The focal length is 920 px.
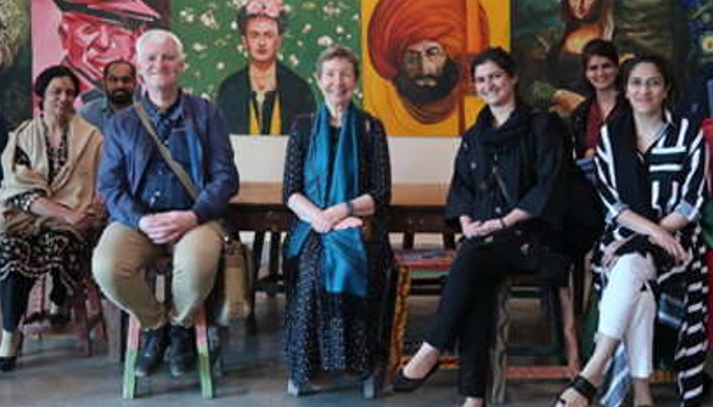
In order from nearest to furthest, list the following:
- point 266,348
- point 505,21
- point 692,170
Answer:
1. point 692,170
2. point 266,348
3. point 505,21

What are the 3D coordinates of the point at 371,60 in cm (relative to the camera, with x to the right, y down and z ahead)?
(10, -97, 621)

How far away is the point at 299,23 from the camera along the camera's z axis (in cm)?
620

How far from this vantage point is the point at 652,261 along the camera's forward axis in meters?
3.34

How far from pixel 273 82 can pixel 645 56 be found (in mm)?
3275

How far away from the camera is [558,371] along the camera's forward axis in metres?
3.60

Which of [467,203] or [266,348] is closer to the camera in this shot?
[467,203]

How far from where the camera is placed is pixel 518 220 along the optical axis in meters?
3.51

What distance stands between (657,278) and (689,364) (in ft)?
1.11

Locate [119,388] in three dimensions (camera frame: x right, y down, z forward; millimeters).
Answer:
(-967, 756, 3728)

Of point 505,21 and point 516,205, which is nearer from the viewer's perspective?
point 516,205

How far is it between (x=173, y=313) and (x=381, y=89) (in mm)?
2933

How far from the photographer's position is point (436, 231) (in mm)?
4009

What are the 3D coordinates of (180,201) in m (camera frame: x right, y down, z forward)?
(-0.73, -0.01, 3.81)

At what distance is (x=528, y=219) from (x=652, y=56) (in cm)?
76

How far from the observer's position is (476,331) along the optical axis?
342 cm

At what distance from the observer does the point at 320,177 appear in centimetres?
371

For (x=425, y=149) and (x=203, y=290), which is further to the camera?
(x=425, y=149)

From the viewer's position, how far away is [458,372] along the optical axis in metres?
3.62

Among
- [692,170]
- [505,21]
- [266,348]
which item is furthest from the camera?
[505,21]

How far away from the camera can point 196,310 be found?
12.0 ft

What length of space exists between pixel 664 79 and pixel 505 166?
0.67 meters

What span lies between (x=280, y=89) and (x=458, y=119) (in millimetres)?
1228
